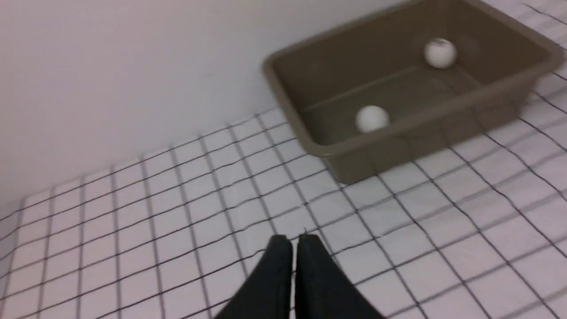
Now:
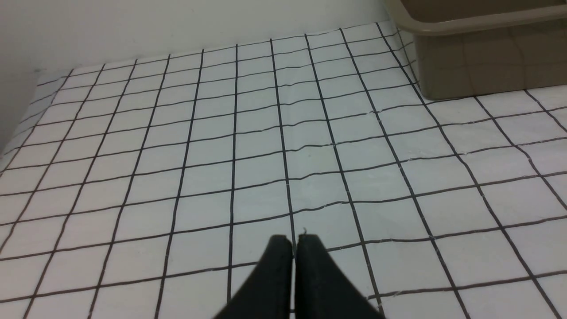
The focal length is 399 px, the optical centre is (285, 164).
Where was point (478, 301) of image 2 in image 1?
out of view
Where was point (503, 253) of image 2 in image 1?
out of view
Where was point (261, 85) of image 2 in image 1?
[205, 190]
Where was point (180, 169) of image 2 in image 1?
[153, 301]
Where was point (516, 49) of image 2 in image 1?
[400, 143]
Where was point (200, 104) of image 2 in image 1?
[154, 223]
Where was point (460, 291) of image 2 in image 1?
out of view
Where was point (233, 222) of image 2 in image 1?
out of view
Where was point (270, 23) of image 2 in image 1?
[196, 122]
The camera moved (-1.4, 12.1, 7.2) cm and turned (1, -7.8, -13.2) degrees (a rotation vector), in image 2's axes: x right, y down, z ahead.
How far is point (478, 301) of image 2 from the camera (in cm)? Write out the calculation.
In image 1: out of view, so can't triangulate
Depth by eye ≈ 24.3 cm
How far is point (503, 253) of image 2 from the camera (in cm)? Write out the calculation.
In image 1: out of view, so can't triangulate
Depth by eye ≈ 26.4 cm
